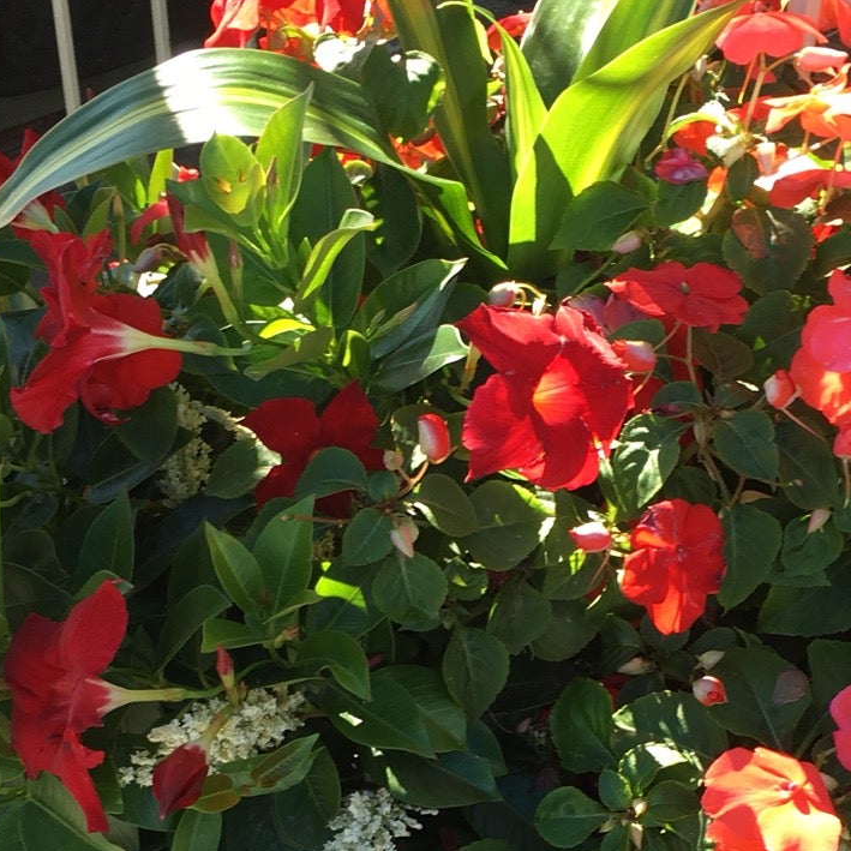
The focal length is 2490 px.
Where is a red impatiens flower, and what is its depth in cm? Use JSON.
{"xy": [66, 690], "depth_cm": 86.8}
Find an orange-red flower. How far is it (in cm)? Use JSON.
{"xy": [543, 397], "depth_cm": 88.6}
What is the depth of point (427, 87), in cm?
102.8
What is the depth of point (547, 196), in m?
1.012
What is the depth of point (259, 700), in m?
0.944
